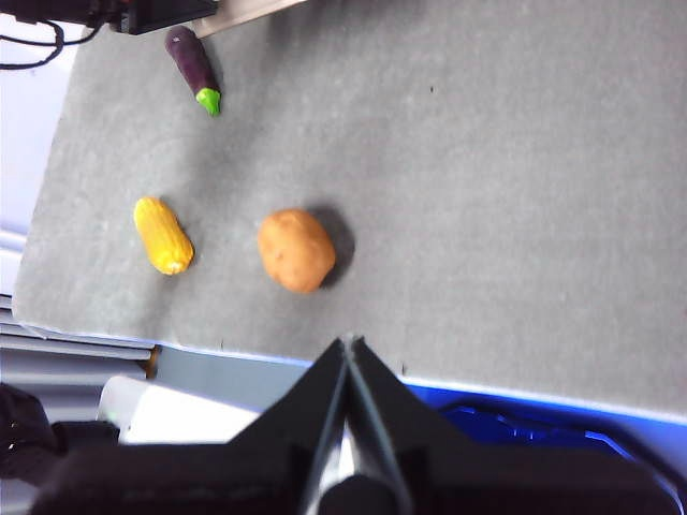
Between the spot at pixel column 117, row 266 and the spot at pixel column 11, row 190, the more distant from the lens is the spot at pixel column 11, row 190.
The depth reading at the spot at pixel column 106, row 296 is 26.2 in.
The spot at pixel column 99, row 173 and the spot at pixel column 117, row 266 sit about 7.3 in from each other.
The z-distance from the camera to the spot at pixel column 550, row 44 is 15.1 in.
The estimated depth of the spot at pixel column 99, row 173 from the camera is 29.9 in.
